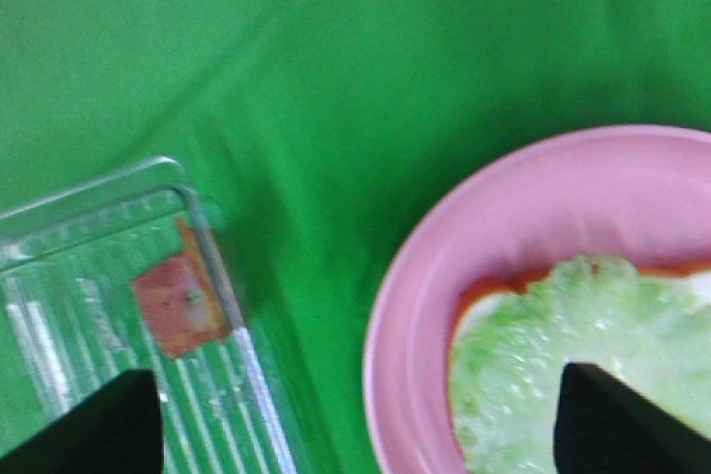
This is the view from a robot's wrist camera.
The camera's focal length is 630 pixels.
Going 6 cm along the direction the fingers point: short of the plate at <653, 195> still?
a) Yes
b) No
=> a) Yes
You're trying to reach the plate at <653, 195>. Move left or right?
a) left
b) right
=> b) right
